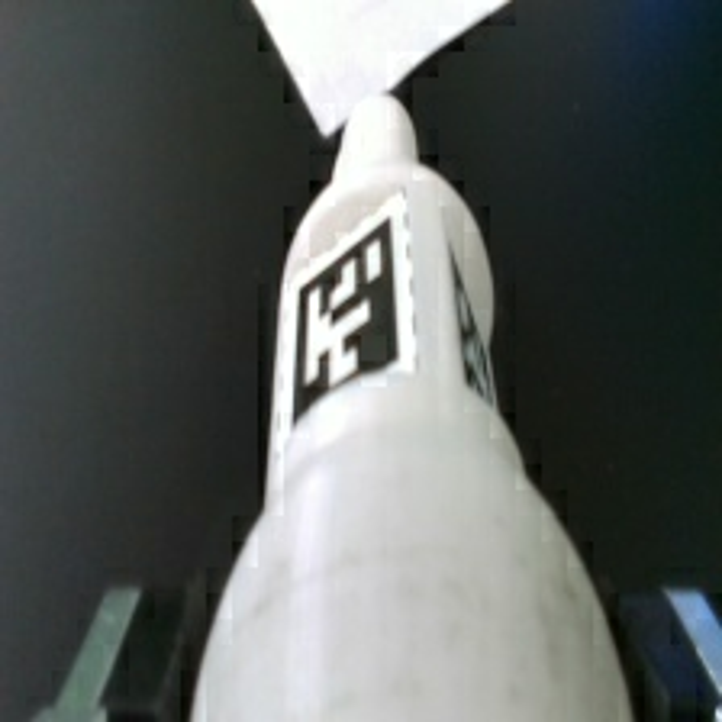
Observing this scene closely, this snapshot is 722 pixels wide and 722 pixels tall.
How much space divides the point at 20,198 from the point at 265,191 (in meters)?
0.064

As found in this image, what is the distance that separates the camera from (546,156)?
178mm

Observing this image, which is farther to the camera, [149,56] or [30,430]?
[149,56]

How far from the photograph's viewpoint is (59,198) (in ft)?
0.454

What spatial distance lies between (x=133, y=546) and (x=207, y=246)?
0.051 meters

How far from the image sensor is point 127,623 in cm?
7.6

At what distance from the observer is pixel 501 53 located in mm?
193

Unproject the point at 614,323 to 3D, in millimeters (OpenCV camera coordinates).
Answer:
(76, -5, 158)

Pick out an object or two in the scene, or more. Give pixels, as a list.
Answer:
- bulb (381, 356)

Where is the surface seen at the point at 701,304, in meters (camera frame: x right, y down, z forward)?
(0.109, -0.009, 0.167)

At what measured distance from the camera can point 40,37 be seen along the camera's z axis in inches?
6.17

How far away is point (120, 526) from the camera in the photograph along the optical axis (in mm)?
113

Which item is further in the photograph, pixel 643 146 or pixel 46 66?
pixel 643 146

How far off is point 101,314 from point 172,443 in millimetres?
28

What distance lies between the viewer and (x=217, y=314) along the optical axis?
135 millimetres

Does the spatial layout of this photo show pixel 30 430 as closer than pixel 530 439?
Yes

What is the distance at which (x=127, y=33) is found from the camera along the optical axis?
0.163 m

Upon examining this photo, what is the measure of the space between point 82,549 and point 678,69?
23.2cm
